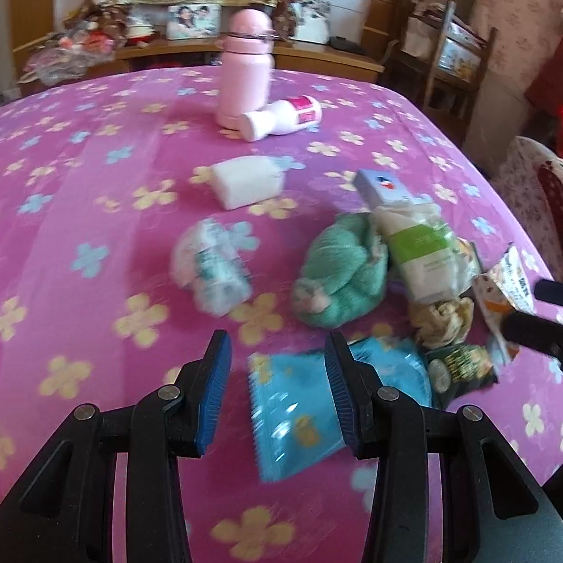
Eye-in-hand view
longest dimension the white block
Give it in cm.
6.7 centimetres
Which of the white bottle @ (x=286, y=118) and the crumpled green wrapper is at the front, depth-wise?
the crumpled green wrapper
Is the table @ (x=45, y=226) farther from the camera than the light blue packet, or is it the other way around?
the table
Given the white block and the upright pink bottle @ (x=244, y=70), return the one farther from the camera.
the upright pink bottle
